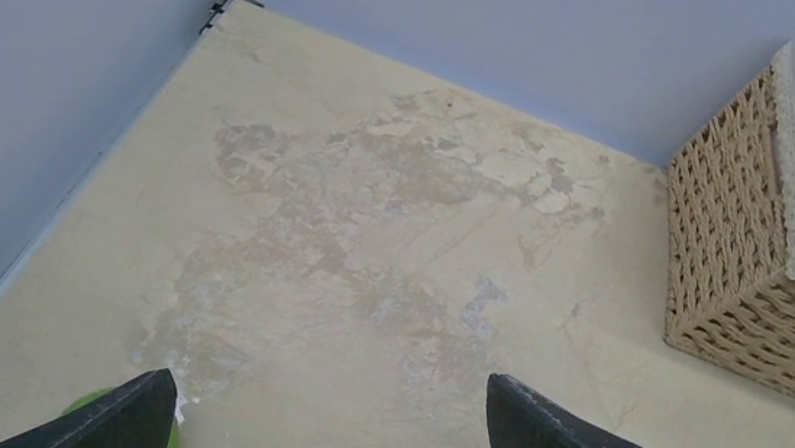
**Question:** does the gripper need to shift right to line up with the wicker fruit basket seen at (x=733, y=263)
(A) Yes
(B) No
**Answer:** A

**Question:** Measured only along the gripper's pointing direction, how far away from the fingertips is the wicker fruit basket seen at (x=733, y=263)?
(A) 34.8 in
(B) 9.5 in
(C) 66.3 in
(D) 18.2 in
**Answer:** B

